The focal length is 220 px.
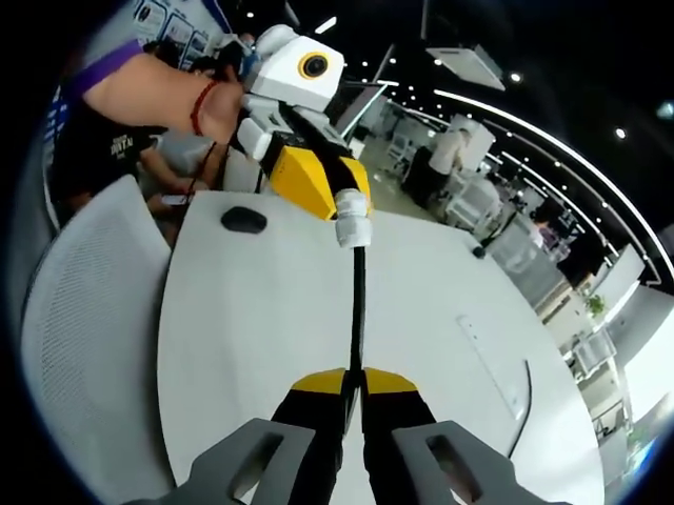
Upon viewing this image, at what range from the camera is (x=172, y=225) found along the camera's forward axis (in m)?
0.606

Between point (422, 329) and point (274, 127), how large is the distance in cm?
41.1

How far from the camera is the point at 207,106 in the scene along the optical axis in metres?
0.152

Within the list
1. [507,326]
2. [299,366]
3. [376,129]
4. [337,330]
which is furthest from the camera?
[376,129]

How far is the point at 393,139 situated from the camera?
429.7 centimetres

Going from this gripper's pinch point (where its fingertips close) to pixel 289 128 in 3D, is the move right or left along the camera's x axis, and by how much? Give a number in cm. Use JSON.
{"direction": "left", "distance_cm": 4.3}

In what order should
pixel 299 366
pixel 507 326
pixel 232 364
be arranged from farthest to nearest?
pixel 507 326 → pixel 299 366 → pixel 232 364

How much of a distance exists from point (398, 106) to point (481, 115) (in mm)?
2003

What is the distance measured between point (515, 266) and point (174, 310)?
4.142ft

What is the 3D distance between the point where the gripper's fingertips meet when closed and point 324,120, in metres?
0.201

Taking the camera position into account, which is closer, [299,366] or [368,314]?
[299,366]

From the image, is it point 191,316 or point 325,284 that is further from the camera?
point 325,284

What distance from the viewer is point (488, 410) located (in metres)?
0.295

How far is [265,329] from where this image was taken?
290 mm

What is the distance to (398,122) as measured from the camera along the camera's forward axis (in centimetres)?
433.9

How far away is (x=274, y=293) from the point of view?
0.343 m

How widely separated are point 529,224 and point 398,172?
3.013 m

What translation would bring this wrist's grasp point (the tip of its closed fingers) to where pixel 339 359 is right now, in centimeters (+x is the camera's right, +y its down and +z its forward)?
(-1.4, 7.8, 17.4)

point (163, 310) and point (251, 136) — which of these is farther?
point (163, 310)

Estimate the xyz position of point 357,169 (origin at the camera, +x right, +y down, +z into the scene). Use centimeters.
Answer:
(0.7, -6.3, 14.3)

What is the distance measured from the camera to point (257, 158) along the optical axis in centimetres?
12.6

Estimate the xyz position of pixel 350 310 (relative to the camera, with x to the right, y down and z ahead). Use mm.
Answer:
(6, 84, 377)

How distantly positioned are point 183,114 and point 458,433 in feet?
1.049

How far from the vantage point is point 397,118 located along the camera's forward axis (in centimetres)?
433.5

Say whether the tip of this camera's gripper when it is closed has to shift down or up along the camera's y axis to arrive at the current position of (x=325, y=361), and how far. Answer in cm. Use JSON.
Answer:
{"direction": "down", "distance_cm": 7.7}

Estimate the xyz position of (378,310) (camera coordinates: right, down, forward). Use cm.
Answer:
(5.9, 9.0, 40.3)

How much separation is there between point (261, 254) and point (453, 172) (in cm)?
345.5
